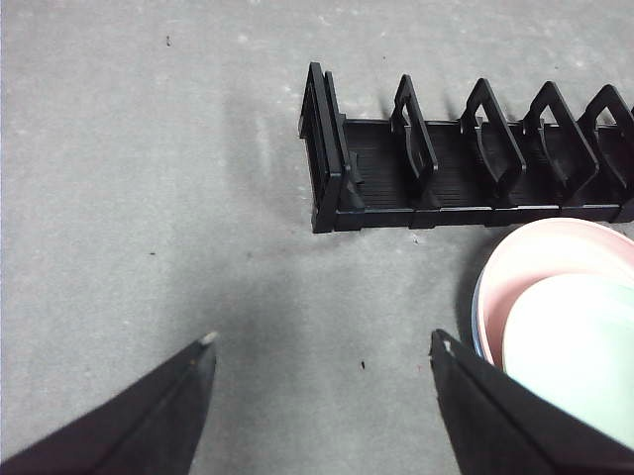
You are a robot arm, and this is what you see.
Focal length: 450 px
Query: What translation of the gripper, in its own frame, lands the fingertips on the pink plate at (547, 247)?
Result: 19.1 cm right, 7.4 cm down, 25.8 cm forward
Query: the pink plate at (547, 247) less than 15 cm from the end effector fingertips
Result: no
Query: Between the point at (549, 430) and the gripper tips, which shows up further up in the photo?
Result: the gripper tips
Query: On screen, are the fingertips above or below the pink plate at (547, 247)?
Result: below
